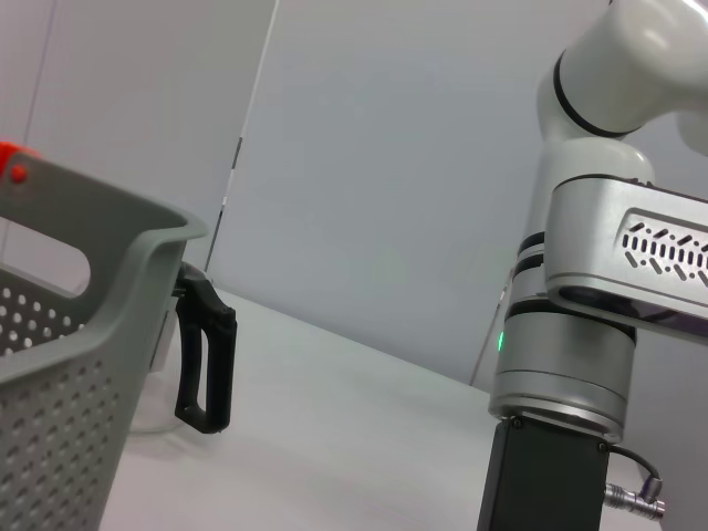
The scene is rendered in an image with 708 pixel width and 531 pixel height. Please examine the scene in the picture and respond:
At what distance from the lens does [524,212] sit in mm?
801

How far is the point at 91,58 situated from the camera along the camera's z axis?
576 millimetres

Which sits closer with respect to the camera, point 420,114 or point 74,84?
point 74,84

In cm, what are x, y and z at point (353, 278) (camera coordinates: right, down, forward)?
(0.9, 1.0, 86.1)

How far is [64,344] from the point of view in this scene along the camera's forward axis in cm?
22.4

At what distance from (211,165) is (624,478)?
1.889 feet

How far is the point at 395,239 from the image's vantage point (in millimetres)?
841

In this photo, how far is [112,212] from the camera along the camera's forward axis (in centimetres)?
32.9

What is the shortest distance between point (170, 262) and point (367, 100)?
592mm

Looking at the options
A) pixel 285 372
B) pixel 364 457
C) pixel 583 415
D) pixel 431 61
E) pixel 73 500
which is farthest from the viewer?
pixel 431 61

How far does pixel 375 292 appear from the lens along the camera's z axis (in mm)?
856

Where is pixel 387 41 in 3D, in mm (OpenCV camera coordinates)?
(50, -274, 809)

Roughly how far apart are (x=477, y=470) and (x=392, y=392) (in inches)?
5.85

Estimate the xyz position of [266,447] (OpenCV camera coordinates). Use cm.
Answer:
(-6.2, 13.7, 52.3)

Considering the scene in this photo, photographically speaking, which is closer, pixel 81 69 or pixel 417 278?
pixel 81 69

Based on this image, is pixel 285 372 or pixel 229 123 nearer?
pixel 285 372

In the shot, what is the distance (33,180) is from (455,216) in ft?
1.833

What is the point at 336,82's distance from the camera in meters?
0.829

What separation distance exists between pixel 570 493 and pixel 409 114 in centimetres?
57.9

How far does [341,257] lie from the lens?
860 mm

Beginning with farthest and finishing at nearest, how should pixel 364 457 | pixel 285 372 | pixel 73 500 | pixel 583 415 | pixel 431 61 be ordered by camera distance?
pixel 431 61
pixel 285 372
pixel 364 457
pixel 583 415
pixel 73 500

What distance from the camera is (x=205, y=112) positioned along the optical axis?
76.9 centimetres

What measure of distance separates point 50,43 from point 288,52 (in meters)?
0.359
